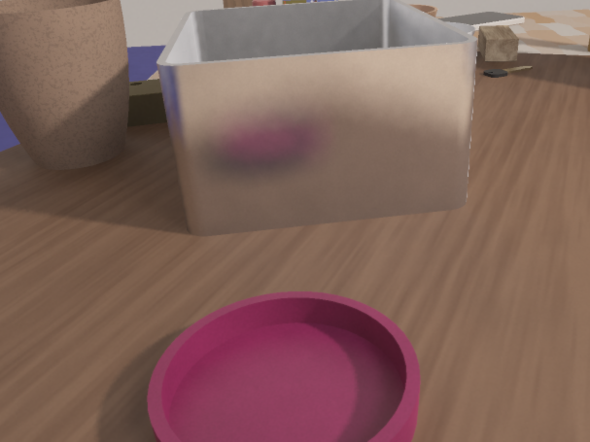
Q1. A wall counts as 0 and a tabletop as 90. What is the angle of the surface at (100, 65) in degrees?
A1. 6

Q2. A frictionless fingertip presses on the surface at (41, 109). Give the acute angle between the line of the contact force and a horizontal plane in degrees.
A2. 10

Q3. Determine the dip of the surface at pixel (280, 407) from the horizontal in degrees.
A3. 0

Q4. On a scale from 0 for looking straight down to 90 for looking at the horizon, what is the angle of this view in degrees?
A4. 62

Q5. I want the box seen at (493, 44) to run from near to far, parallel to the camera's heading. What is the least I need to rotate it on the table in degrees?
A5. 13

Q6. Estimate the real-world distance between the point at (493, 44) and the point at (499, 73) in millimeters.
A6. 58

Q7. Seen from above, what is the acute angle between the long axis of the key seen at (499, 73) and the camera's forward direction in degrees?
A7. 73

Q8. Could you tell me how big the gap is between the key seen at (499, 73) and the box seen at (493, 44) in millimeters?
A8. 28

